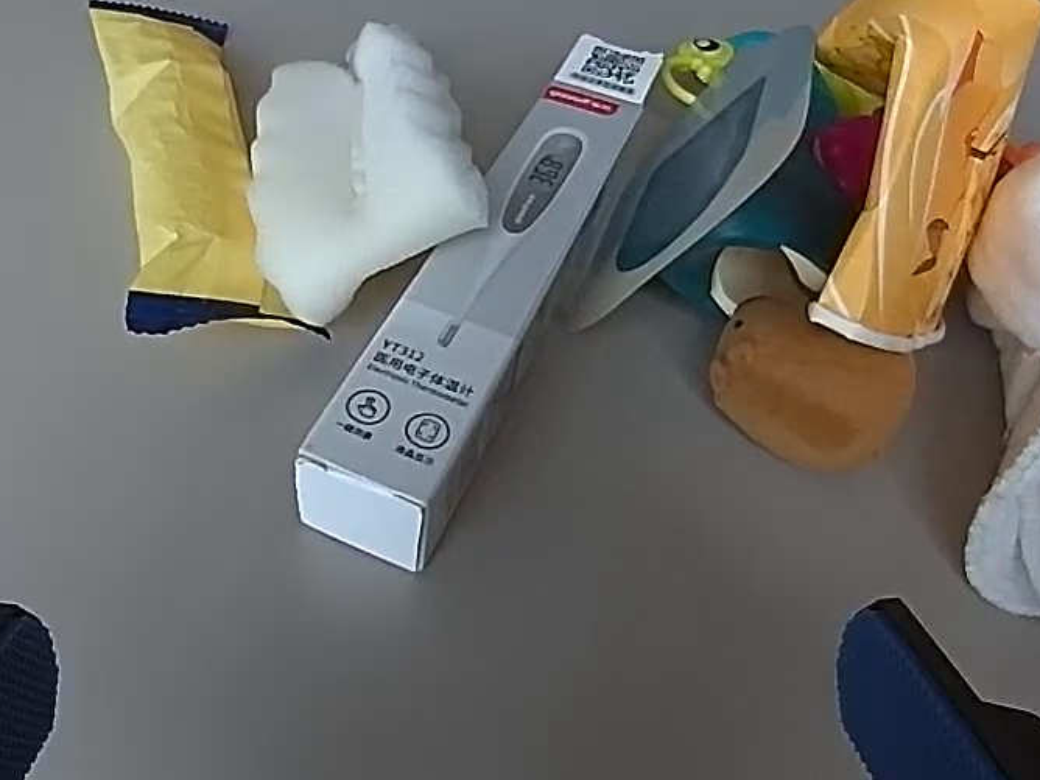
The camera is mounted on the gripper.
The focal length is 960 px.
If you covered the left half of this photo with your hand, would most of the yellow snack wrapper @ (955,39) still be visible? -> yes
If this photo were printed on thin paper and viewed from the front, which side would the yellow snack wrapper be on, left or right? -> right
